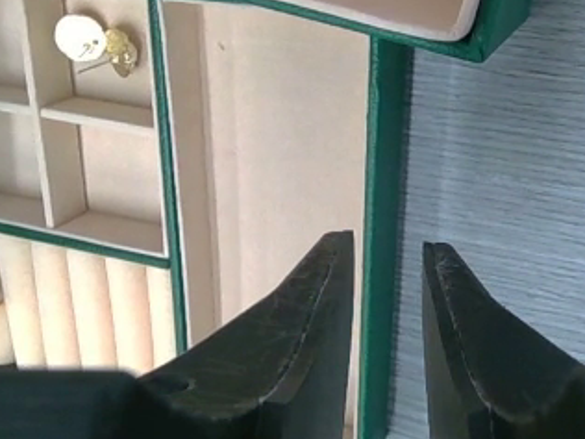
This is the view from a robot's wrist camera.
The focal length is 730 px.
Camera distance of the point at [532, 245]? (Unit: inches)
8.1
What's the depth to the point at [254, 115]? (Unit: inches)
8.9
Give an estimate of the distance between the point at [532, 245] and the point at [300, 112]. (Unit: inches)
3.1
